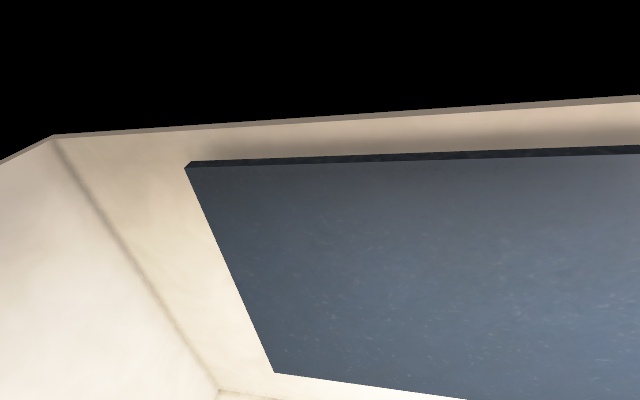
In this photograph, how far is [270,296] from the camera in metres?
1.723

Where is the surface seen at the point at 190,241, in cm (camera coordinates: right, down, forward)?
(-73.7, 23.6, 182.5)

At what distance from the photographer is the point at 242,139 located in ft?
4.458

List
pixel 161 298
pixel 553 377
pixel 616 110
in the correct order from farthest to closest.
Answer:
pixel 161 298 → pixel 553 377 → pixel 616 110

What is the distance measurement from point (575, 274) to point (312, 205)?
1051 millimetres

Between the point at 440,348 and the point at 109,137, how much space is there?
1.951 metres

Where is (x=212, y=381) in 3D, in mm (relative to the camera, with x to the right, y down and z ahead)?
(-977, 1650, 2915)

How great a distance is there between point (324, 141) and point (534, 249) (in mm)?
898

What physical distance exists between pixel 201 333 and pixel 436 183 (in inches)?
84.41

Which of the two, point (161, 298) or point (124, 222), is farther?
point (161, 298)

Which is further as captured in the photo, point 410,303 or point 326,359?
point 326,359

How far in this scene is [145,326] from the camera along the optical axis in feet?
7.070

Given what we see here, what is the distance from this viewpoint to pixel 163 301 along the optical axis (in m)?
2.276

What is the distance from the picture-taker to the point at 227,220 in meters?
1.448

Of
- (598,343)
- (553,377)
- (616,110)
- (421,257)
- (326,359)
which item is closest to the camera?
(616,110)

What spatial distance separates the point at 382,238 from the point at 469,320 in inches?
25.01

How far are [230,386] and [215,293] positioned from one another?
54.45 inches

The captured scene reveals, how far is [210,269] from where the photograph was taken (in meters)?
1.942

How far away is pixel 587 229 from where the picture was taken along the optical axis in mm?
1114

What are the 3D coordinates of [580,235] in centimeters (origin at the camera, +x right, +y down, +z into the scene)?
(92.0, 12.5, 113.3)

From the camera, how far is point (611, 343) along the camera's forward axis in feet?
4.640

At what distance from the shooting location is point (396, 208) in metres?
1.224

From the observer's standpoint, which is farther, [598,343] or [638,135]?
[598,343]
